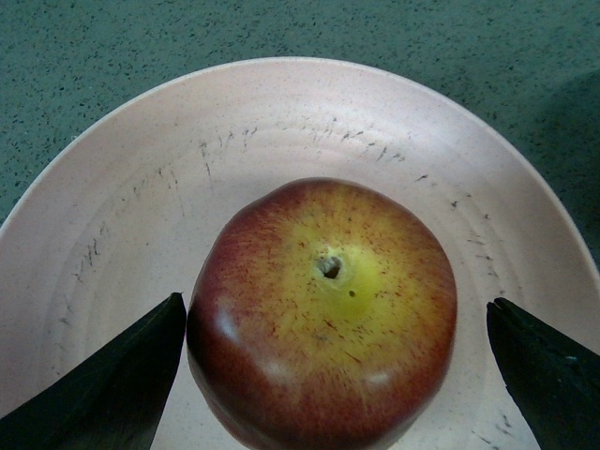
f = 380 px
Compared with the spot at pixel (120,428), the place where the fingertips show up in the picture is higher.
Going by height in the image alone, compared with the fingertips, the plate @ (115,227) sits higher.
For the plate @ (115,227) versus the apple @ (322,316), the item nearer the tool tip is the apple.
